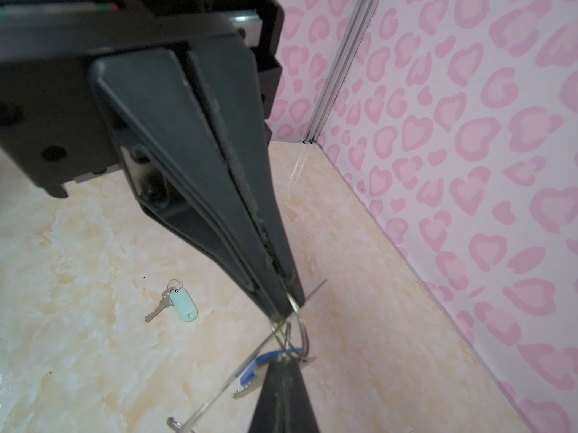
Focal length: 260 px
How far ahead of the fingertips is the silver key located at (157, 310), measured along the gripper's pointing direction? Answer in inches. Answer in JSON.
=> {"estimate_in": 7.4}
which way to nudge the arm for the silver key located at (157, 310), left or right
Answer in JSON.
=> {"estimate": "left"}
Sideways and up-down adjustment to point the claw at the disc located at (181, 427)? Answer in inches. Answer in JSON. Positive means right and down.
=> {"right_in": -4.1, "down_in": 8.0}
What's the approach-axis offset to the disc located at (181, 427) from the fingertips? Answer in inches. Answer in JSON.
=> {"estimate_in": 3.5}
lateral delta fingertips to the mint green key located at (183, 305)
Answer in inches. Answer in JSON. Positive means right.
=> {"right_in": -5.3}
